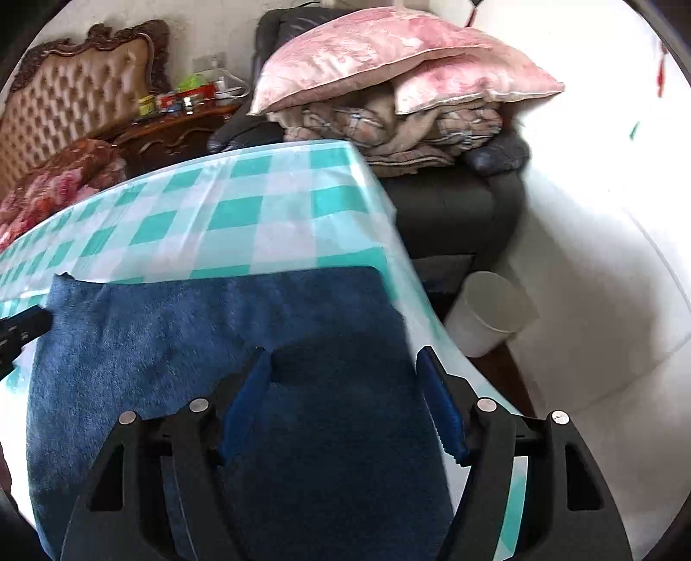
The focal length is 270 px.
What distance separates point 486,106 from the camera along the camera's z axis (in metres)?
0.52

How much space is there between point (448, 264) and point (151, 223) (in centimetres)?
72.6

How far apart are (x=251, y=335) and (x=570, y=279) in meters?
0.79

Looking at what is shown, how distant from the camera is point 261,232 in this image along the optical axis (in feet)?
0.80

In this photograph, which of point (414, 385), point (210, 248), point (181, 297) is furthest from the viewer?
point (210, 248)

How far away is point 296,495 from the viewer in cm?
8.0

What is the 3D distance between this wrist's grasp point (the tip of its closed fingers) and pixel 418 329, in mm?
72

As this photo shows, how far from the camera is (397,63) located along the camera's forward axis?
414 millimetres

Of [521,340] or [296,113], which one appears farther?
[521,340]

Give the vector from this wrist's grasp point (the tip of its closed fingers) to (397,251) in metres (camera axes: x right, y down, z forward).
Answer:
(0.043, -0.067, 0.103)

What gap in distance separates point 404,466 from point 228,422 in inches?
2.75

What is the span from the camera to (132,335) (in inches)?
4.90

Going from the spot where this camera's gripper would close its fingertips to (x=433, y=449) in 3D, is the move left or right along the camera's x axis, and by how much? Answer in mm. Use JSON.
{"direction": "right", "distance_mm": 35}

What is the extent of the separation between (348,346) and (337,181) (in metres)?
0.24

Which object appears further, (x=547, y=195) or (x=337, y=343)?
(x=547, y=195)

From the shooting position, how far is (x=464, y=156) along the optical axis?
63.4cm

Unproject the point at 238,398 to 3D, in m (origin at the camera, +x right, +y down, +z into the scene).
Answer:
(-0.036, 0.037, 0.077)

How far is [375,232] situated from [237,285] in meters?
0.14

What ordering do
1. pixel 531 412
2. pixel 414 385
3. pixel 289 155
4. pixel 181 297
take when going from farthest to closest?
1. pixel 531 412
2. pixel 289 155
3. pixel 181 297
4. pixel 414 385

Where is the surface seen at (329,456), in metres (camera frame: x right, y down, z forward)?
(-0.007, 0.068, 0.090)

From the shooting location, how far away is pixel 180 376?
112mm

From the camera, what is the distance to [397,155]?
58.1 centimetres

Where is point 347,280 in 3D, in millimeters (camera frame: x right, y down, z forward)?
(0, -3, 134)

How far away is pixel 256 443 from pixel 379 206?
0.24 meters

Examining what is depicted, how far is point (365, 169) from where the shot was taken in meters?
0.32

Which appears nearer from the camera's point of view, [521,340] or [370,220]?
[370,220]

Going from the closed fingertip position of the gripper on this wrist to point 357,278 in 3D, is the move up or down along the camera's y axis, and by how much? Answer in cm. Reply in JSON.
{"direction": "up", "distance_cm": 4.0}
